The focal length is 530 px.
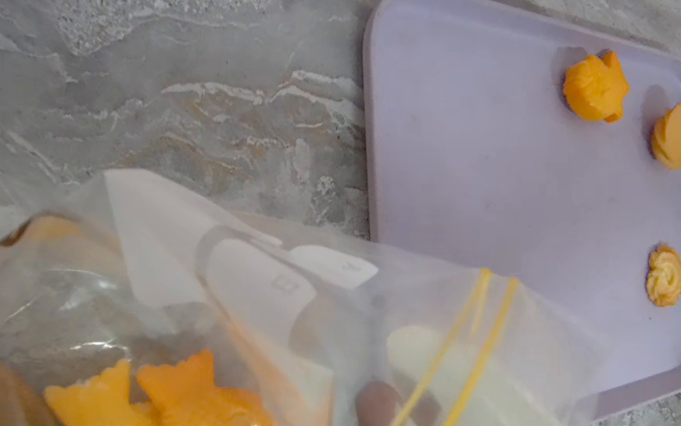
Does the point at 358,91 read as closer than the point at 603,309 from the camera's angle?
Yes

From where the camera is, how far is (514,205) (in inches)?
11.81

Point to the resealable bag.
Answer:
(99, 316)

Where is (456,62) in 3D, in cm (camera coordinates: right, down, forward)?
(5.9, -7.0, 27.9)

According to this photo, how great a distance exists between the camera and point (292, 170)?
228mm

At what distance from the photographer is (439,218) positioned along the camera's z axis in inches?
10.57

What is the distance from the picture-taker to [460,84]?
0.279 metres

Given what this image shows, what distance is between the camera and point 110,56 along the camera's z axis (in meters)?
0.192

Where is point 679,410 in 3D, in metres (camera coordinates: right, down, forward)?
(0.256, 0.141, 0.388)

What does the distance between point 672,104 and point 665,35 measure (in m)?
0.048

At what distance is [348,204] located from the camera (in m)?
0.241

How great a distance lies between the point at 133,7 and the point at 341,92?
0.295ft

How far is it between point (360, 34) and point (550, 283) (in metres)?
0.175

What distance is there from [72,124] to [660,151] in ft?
1.178

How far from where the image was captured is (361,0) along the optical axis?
0.834 feet

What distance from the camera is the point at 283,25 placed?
0.231 m

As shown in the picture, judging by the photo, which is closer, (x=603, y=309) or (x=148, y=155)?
(x=148, y=155)

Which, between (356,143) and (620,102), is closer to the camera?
(356,143)

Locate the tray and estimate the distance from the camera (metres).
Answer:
(490, 159), 0.291 metres
